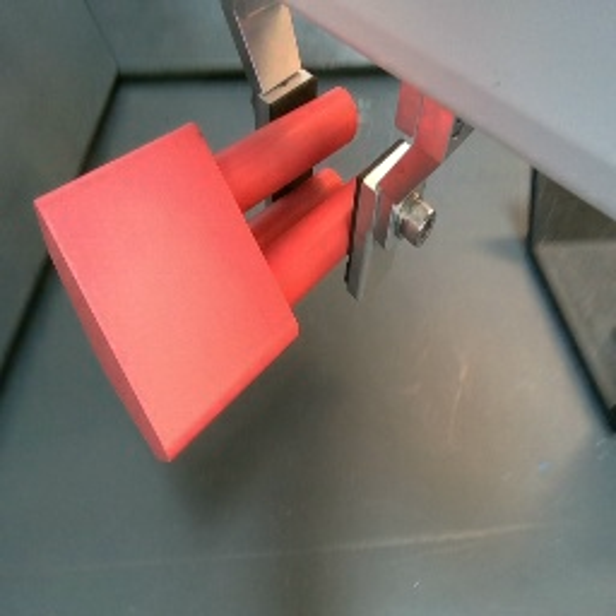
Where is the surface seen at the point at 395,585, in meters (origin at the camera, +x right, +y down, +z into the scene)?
(0.032, 0.069, 0.124)

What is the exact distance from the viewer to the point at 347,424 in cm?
15.2

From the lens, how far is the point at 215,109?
10.46 inches

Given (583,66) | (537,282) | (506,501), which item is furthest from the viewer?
(537,282)

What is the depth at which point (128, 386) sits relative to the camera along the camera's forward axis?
81 millimetres

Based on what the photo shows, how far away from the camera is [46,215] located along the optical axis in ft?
0.257

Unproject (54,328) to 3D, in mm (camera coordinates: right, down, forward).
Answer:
(-114, 6, 173)

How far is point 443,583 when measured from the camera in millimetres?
125

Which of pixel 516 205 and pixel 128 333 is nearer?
pixel 128 333

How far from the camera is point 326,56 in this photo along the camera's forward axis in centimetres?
28.1

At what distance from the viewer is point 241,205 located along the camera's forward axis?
0.112 metres

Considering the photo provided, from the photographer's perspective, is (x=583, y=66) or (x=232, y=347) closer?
(x=583, y=66)

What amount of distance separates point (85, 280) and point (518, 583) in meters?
0.147

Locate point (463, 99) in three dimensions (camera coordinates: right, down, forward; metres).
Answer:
(0.027, -0.026, 0.062)

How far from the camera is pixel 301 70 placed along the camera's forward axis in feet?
0.436

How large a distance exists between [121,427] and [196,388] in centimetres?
8.5

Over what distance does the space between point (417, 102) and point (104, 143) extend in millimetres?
214

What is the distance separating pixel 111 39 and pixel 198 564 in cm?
28.0

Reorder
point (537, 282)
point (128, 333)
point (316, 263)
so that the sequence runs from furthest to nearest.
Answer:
1. point (537, 282)
2. point (316, 263)
3. point (128, 333)

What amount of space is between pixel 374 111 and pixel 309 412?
18.5 centimetres

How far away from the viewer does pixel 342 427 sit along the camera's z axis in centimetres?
15.1

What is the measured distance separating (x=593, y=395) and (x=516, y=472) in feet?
0.161

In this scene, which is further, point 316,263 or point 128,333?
point 316,263
